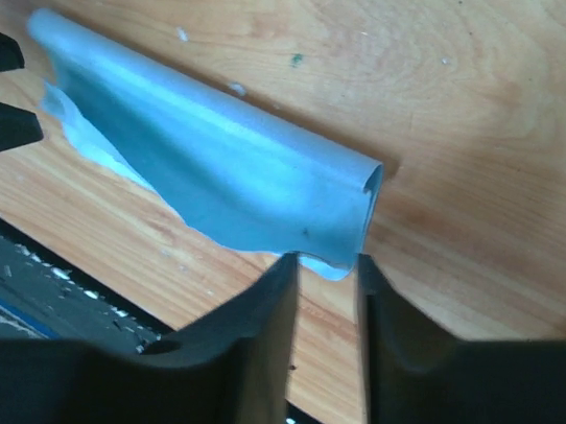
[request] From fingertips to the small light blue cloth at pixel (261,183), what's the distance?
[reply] 0.038 meters, roughly.
